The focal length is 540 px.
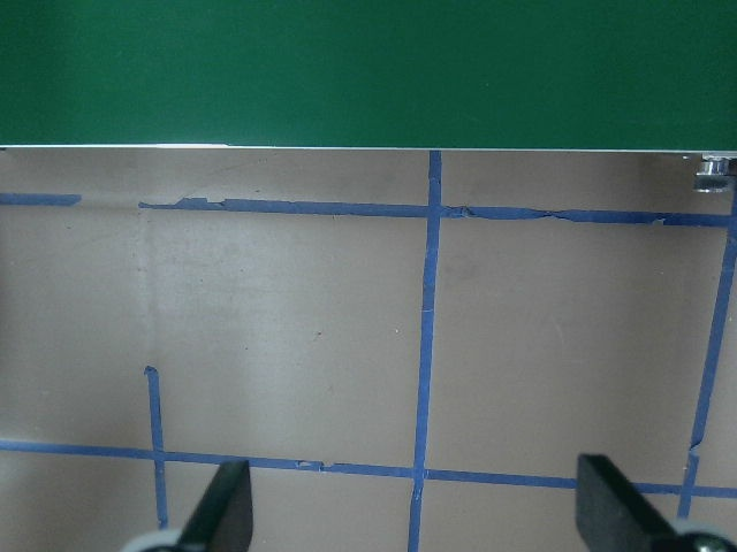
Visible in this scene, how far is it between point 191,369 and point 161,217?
0.139m

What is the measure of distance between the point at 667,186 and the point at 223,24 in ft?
1.153

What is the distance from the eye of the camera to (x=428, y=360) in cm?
46.8

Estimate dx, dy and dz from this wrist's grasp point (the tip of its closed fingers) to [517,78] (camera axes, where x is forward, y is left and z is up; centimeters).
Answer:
(18.6, -8.3, 18.5)

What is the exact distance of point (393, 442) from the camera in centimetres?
48.7

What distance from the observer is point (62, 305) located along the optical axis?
0.483 meters

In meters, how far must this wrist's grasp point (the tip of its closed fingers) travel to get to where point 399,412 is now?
0.327

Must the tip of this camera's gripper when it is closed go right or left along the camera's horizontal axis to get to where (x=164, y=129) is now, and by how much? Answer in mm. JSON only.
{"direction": "left", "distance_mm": 153}

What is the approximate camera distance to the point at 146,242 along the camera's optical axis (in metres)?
0.465

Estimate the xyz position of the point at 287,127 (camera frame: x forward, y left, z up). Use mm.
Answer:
(361, 56, 101)

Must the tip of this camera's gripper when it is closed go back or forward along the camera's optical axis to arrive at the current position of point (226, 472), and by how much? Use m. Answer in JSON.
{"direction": "back", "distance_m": 0.024}

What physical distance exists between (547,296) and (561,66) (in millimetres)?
187

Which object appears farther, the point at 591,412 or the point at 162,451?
the point at 162,451

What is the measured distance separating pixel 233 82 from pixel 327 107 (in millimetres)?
66

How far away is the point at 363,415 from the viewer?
484mm

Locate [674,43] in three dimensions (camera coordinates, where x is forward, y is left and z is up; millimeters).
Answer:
(336, -191, 147)

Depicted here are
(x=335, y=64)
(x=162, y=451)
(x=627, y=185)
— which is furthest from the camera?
(x=162, y=451)

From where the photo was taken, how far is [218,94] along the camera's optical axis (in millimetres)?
360

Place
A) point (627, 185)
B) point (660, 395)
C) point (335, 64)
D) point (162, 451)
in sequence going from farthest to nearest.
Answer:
point (162, 451)
point (660, 395)
point (627, 185)
point (335, 64)

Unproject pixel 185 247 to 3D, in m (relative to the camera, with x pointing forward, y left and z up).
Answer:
(0.463, 0.160, 0.024)

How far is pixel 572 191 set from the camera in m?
0.429

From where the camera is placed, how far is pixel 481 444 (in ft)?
1.578

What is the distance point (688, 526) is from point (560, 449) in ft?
0.459

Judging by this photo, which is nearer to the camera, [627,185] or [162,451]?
[627,185]

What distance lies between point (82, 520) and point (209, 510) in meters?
0.521

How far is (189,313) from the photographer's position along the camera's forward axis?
0.476 metres

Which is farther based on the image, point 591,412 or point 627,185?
point 591,412
